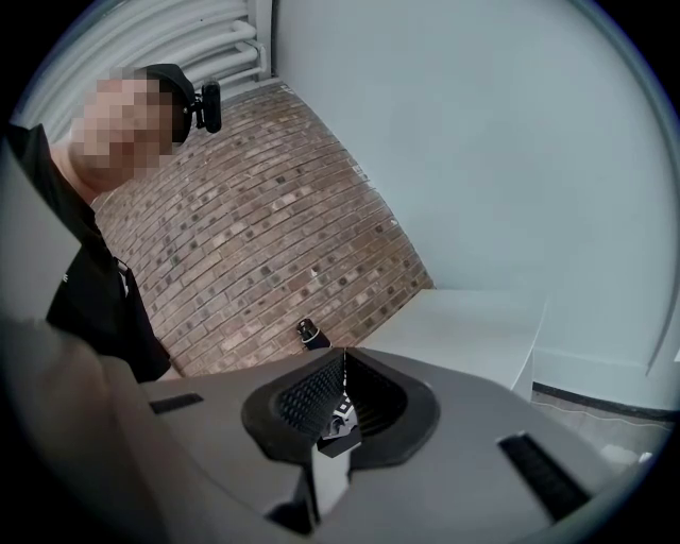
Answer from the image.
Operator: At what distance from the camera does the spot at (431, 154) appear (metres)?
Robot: Its depth is about 0.478 m.
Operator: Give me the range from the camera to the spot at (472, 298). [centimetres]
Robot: It's roughly 52.2 cm from the lens.
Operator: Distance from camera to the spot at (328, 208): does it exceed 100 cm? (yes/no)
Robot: No.
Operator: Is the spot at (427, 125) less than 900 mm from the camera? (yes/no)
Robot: Yes.
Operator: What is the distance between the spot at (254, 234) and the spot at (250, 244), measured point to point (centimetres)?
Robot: I'd say 5.1 cm.
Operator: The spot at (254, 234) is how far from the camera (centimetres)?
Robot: 65.8 cm.
